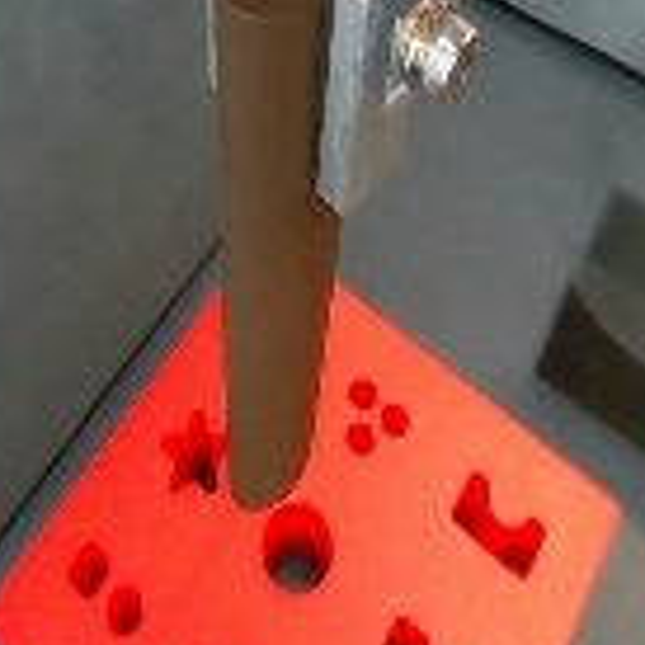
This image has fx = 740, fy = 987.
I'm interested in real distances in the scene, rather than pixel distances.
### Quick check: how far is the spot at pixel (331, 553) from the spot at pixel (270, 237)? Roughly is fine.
25 cm

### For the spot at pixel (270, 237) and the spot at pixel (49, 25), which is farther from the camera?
the spot at pixel (49, 25)

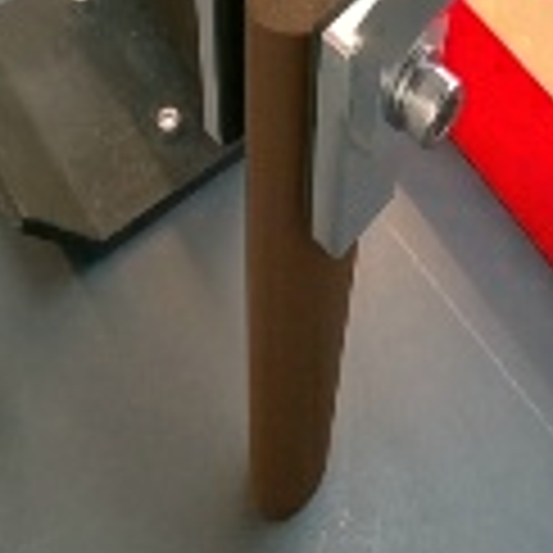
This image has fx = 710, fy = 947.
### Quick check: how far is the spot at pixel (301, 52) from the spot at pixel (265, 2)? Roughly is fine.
1 cm

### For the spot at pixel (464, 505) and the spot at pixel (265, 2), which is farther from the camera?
the spot at pixel (464, 505)

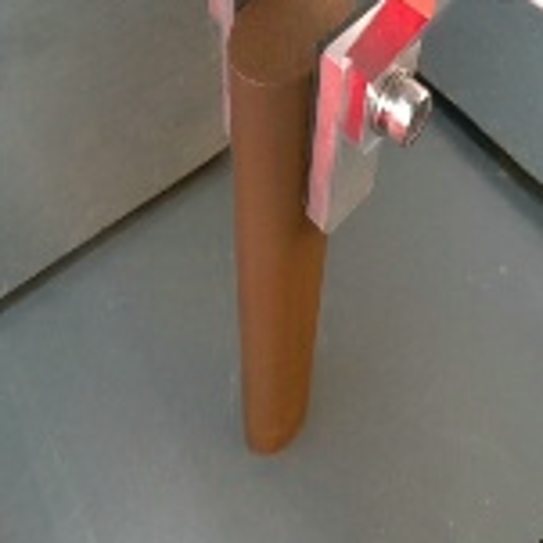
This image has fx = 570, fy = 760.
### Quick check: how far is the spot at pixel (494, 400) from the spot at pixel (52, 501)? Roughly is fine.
19 cm

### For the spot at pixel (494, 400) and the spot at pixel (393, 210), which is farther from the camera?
the spot at pixel (393, 210)

